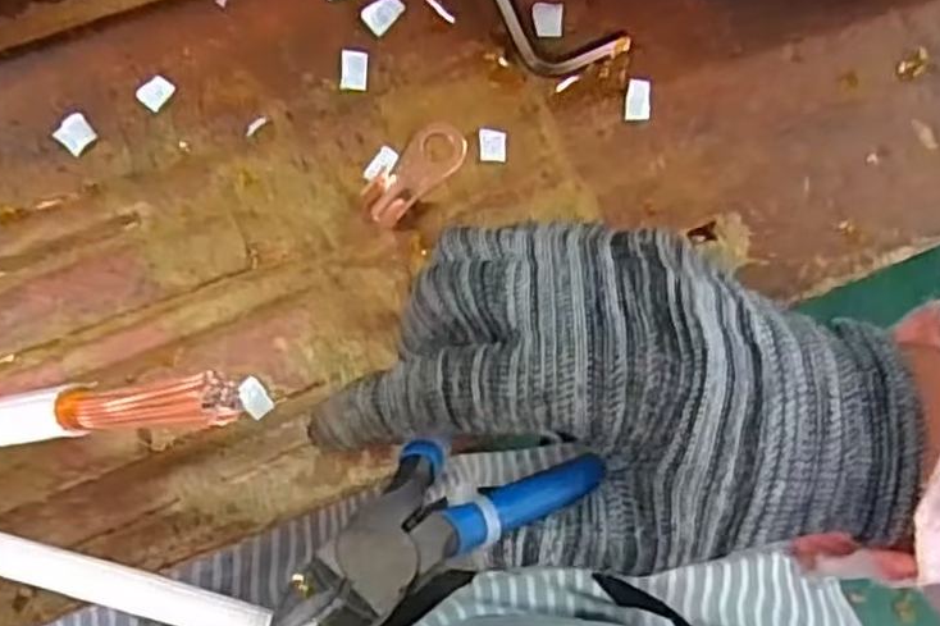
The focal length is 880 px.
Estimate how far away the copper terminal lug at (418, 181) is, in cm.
29.6
